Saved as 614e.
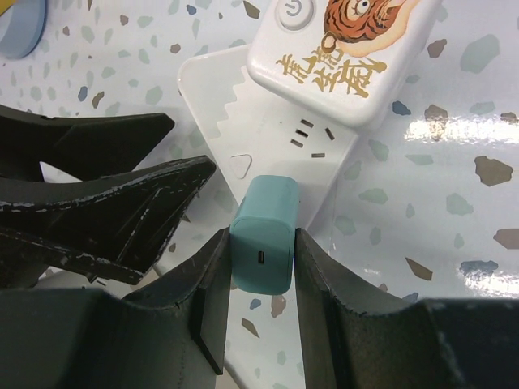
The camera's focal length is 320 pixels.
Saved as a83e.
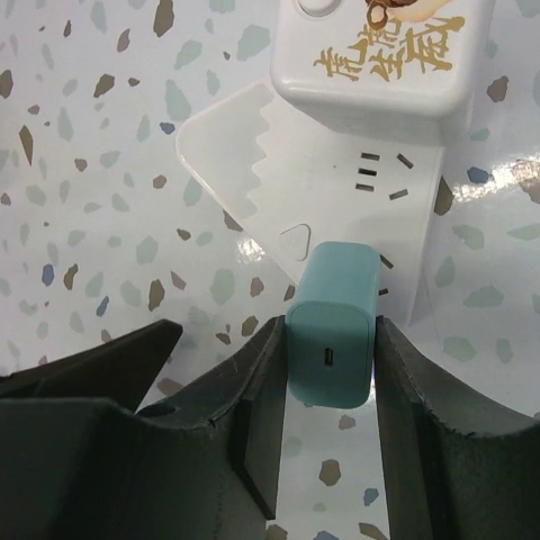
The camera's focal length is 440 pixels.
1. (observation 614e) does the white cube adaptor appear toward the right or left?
right
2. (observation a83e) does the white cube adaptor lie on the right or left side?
right
